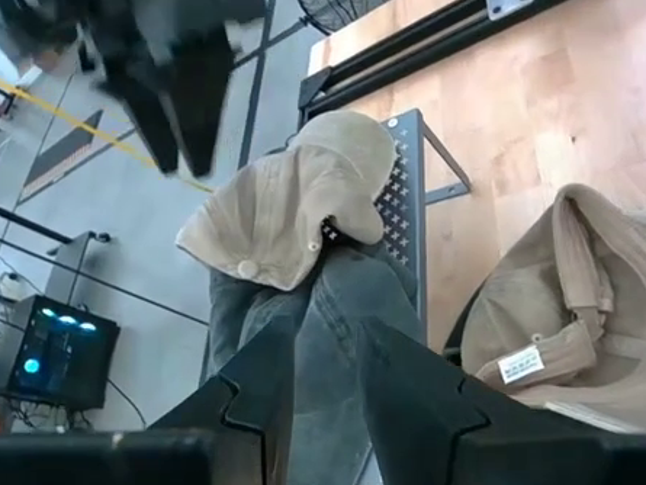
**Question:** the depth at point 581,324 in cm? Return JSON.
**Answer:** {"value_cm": 35}

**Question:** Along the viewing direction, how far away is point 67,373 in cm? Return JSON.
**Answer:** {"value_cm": 210}

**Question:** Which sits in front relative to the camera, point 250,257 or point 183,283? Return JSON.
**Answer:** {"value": "point 250,257"}

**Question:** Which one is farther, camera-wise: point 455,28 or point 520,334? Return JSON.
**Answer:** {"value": "point 455,28"}

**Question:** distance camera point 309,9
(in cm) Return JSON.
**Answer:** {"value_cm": 194}

